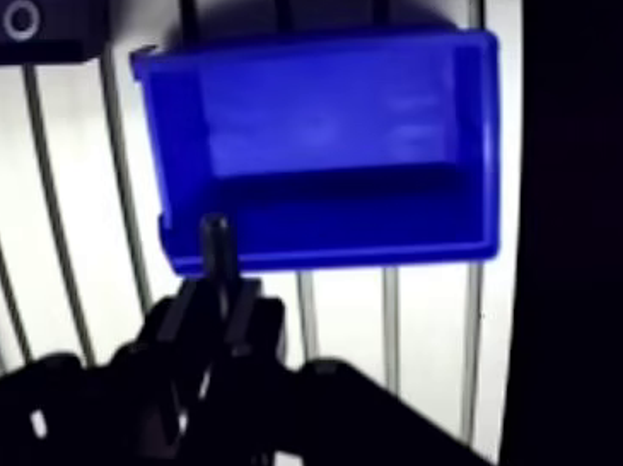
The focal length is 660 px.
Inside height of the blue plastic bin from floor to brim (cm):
7 cm
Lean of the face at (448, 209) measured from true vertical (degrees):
8°
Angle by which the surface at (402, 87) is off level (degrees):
1°
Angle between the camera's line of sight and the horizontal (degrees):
68°
